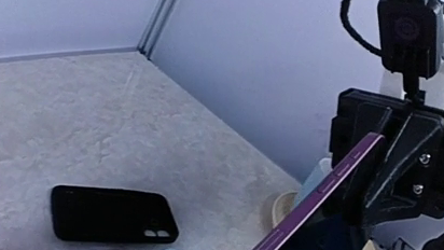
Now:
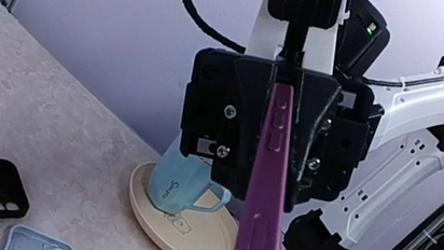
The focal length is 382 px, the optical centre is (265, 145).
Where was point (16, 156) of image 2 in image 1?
[166, 190]
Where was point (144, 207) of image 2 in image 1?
hidden
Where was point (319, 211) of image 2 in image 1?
out of view
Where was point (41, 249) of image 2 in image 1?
out of view
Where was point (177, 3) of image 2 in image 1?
[306, 41]
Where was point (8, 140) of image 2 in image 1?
[158, 176]
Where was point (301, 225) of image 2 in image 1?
[435, 246]
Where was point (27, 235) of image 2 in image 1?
out of view
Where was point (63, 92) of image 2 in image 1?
[206, 130]
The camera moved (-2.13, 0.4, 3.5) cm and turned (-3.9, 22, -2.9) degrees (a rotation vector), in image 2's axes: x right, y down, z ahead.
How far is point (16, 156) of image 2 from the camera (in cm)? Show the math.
Match in image 1: (166, 190)
Lens distortion: too large to triangulate
Depth by eye ~ 39.2 cm
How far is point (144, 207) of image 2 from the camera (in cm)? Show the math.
Match in image 1: hidden, so can't triangulate
Depth by eye ~ 50.6 cm
